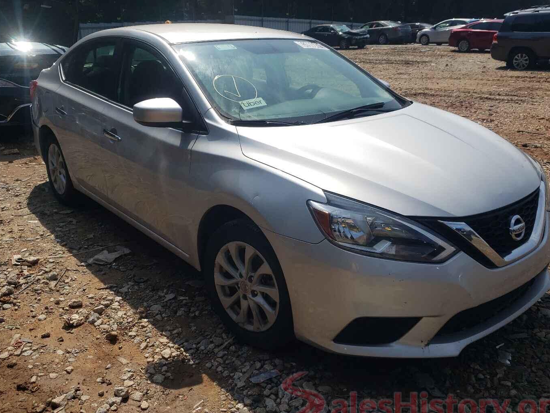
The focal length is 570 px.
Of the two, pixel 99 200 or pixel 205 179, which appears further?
pixel 99 200

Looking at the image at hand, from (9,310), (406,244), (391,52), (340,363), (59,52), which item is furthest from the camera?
(391,52)

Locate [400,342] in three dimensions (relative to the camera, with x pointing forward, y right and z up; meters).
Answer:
(2.59, 0.57, -0.62)

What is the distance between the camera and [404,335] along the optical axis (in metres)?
2.58

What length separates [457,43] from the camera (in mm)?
24567

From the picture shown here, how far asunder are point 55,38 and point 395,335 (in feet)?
26.3

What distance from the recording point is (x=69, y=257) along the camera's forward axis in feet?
14.4

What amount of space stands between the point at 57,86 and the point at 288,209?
3259 mm

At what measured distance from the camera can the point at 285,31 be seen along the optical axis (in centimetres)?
452

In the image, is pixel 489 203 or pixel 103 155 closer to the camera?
pixel 489 203

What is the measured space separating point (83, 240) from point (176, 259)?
928mm

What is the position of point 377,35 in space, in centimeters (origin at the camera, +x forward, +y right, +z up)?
(3368, 608, 1017)

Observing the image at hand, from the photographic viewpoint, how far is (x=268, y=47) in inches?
157

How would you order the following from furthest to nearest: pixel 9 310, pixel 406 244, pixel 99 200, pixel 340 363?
1. pixel 99 200
2. pixel 9 310
3. pixel 340 363
4. pixel 406 244

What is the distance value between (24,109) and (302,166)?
6127 millimetres

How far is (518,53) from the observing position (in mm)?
16659

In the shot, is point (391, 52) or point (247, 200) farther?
point (391, 52)

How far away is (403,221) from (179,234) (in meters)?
1.52

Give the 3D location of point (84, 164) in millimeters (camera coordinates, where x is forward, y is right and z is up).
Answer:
(4576, -1553, 345)

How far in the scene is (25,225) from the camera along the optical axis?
16.5ft

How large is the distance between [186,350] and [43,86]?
326 centimetres

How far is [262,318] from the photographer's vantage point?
3.02 metres

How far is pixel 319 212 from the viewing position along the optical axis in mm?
2574
